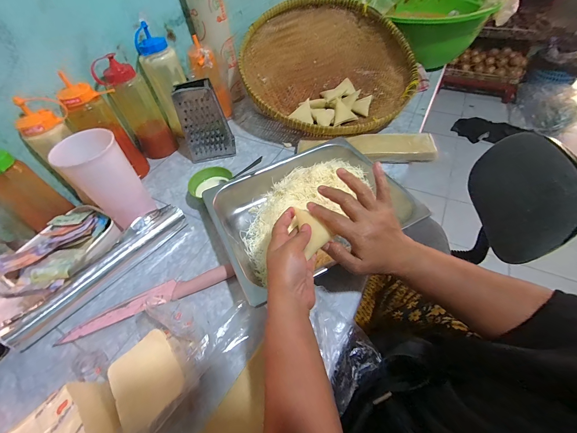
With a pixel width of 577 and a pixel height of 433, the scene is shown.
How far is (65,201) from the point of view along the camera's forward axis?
1.711 feet

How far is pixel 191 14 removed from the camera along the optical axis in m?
0.64

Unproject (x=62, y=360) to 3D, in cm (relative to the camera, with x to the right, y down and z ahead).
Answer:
(-33.1, 21.0, 38.1)

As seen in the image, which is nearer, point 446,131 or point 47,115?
point 47,115

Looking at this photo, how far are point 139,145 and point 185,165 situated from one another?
133 millimetres

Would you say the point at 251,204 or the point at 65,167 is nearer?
the point at 65,167

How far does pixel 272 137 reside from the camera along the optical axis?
0.69 meters

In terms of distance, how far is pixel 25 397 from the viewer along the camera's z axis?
1.171ft

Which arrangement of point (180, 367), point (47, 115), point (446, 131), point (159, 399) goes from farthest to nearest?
point (446, 131)
point (47, 115)
point (180, 367)
point (159, 399)

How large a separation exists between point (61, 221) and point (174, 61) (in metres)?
0.42

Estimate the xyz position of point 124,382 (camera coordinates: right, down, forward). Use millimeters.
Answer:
(-197, 200, 314)

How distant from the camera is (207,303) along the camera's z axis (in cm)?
42.0

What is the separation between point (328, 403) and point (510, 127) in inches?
84.62

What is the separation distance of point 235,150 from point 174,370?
1.638 ft

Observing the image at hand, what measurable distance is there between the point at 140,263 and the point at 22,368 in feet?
0.67

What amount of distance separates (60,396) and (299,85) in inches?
31.16

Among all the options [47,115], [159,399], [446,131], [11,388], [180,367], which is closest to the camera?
[159,399]

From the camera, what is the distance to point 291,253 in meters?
0.30

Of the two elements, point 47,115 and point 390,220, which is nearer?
point 390,220

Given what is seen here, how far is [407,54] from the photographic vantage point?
0.67 metres

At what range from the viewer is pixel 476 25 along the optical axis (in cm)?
75.9

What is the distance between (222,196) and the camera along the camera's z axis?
1.617 ft

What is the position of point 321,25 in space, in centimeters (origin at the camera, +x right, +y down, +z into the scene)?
(9.7, -55.7, 76.0)
